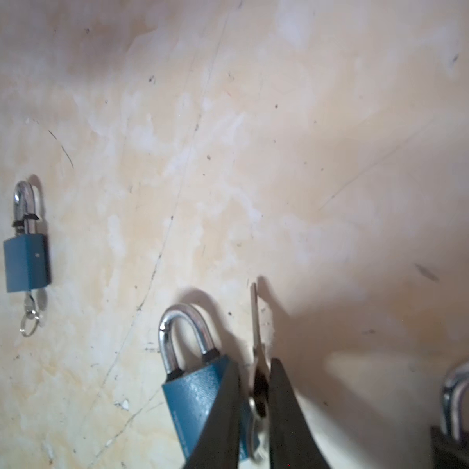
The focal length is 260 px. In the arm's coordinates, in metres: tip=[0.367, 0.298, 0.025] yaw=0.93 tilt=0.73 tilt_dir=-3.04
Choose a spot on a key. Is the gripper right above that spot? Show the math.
Key: at (253, 316)
Spot straight below the gripper: (248, 379)
Gap right in the image ≈ -0.005 m
Gap up in the image ≈ 0.017 m
Image right, in the arm's axes = (cos(yaw), sin(yaw)) = (cos(0.93), sin(0.93)) = (0.598, 0.802)
Image up, in the arm's axes = (-sin(yaw), cos(yaw)) = (-0.802, 0.598)
Move = gap right · image right + gap up · image up = -0.005 · (0.598, 0.802) + 0.017 · (-0.802, 0.598) = (-0.017, 0.006) m
Goal = tip + move = (0.367, 0.298) + (-0.017, 0.006) = (0.350, 0.304) m
Distance to move = √((-0.017)² + 0.006²) = 0.018 m
Lined up (within 0.02 m)? 0.018 < 0.02, so yes
